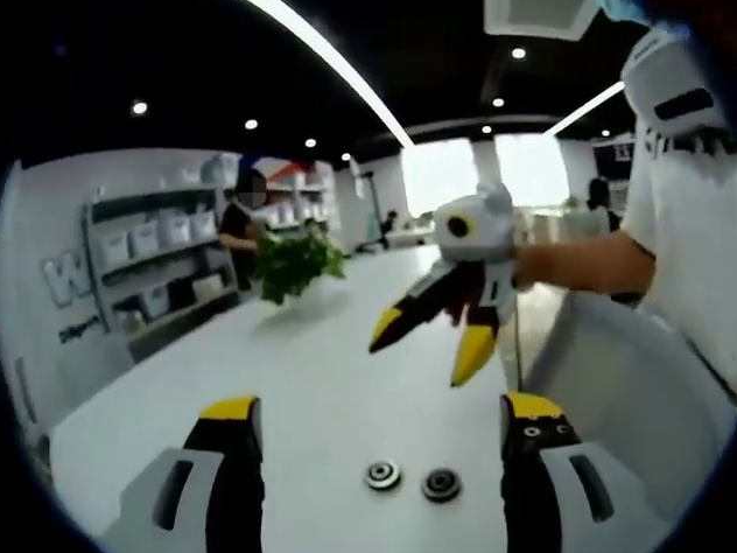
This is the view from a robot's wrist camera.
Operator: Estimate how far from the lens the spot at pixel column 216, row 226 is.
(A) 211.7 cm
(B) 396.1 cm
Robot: (A) 211.7 cm
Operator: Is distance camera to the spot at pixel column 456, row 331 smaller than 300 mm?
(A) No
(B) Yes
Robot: (A) No
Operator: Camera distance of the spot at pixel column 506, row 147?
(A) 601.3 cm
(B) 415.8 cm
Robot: (B) 415.8 cm
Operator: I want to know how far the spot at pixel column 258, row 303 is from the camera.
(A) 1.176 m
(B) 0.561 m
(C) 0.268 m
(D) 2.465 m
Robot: (A) 1.176 m
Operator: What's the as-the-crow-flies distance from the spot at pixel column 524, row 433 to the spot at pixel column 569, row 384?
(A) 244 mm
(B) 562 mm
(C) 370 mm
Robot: (A) 244 mm
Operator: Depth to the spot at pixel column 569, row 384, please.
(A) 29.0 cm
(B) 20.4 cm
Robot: (B) 20.4 cm
